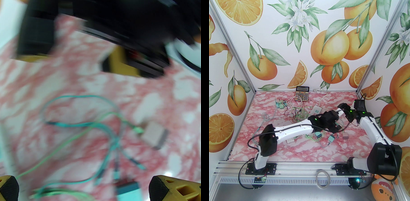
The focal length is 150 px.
Compared with the jaws, the loose plug seen at (129, 196) is off to the right.
The axial distance from the jaws to the loose plug seen at (129, 196) is 0.059 metres.
Going by the hand-eye camera, the hand must shift toward the loose plug seen at (129, 196) down.
